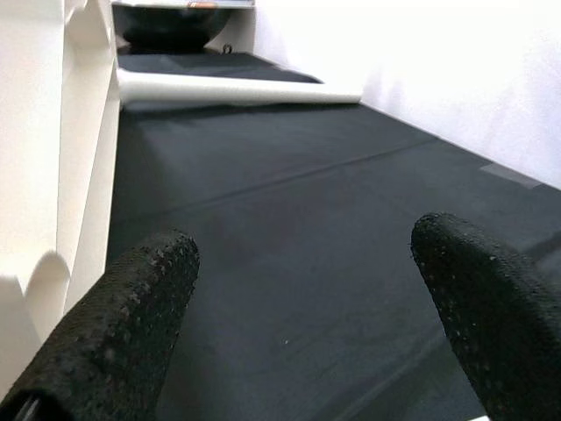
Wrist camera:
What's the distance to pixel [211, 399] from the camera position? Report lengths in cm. Roughly 16.6 cm
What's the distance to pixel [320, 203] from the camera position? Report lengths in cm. Roughly 32.9 cm
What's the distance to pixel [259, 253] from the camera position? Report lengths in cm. Roughly 26.1 cm
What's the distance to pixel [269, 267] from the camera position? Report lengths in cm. Roughly 25.0 cm
